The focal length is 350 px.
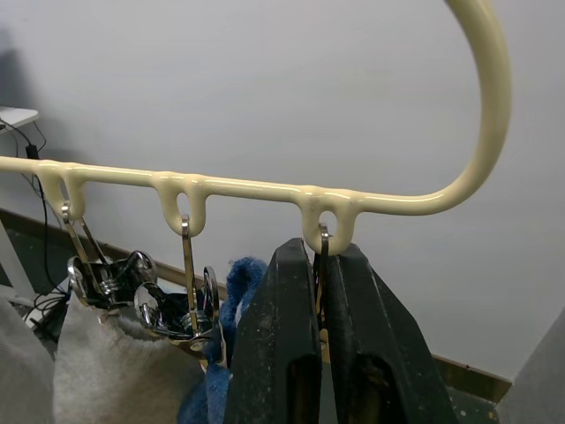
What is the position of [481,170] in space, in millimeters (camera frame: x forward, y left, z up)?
(72, -42, 8)

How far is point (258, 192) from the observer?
3.55 inches

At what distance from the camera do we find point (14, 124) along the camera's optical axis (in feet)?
2.823

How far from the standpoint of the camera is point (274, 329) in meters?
0.064

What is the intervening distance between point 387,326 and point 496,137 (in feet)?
0.143

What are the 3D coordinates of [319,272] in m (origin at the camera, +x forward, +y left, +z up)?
(0.087, -0.009, -0.016)

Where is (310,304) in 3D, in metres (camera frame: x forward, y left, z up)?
(0.069, -0.005, -0.019)

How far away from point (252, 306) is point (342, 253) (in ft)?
0.089

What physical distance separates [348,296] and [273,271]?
18mm

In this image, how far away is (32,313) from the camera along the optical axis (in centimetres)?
100.5

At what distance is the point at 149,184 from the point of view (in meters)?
0.101

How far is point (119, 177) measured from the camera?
106 mm

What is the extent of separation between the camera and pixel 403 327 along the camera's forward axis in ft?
0.216

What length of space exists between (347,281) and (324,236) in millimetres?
15

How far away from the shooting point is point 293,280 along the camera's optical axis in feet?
0.247

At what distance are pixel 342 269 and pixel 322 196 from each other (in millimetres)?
19

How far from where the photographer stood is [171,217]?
0.103 m
